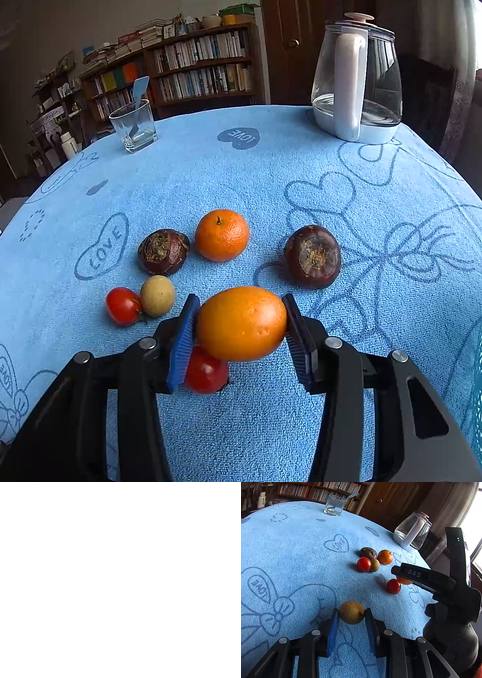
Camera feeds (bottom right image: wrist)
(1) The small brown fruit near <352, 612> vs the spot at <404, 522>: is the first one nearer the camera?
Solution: yes
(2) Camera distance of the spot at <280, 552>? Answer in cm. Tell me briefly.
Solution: The distance between the lens and the spot at <280, 552> is 14.7 cm.
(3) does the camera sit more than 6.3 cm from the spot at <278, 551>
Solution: yes
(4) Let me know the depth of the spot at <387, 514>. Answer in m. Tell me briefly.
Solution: From the viewpoint of this photo, the spot at <387, 514> is 1.627 m away.
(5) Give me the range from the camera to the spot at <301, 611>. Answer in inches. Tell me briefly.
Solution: The spot at <301, 611> is at a depth of 4.4 in.
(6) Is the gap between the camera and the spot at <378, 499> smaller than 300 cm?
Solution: yes
